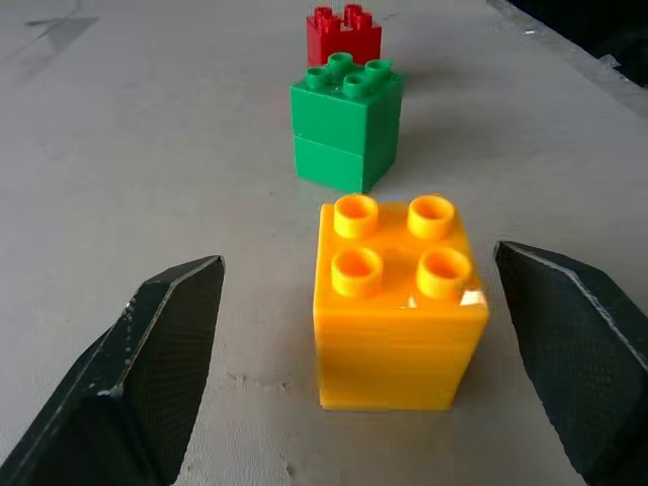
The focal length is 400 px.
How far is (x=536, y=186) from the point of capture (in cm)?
14.9

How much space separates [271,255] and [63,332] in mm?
65

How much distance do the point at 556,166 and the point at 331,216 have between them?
114mm

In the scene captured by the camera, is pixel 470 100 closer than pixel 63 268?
No

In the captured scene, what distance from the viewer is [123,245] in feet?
0.45

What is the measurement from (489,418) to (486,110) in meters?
0.15

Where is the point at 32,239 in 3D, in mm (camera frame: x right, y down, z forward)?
(-105, -2, 142)

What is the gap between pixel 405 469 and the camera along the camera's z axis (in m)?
0.09

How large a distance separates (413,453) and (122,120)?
19.7 cm

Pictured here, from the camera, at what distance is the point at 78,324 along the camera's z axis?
0.12 meters

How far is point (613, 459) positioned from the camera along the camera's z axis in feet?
0.20

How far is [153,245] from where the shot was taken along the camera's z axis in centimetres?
13.6

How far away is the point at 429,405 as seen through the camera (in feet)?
0.31

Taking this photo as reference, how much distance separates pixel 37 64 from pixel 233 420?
287 mm

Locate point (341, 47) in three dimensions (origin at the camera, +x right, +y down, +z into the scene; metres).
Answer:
(0.008, -0.093, 0.186)

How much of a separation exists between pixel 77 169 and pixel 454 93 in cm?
18.3

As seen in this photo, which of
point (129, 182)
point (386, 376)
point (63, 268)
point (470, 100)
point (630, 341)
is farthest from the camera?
point (470, 100)

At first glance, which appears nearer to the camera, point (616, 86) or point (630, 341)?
point (630, 341)

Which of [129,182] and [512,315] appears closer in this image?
[512,315]

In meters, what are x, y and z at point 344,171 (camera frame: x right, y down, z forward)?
(0.008, -0.027, 0.148)

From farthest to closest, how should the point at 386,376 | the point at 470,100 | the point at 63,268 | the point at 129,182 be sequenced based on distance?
the point at 470,100, the point at 129,182, the point at 63,268, the point at 386,376

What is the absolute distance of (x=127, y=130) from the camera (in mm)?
192

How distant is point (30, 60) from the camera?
267mm
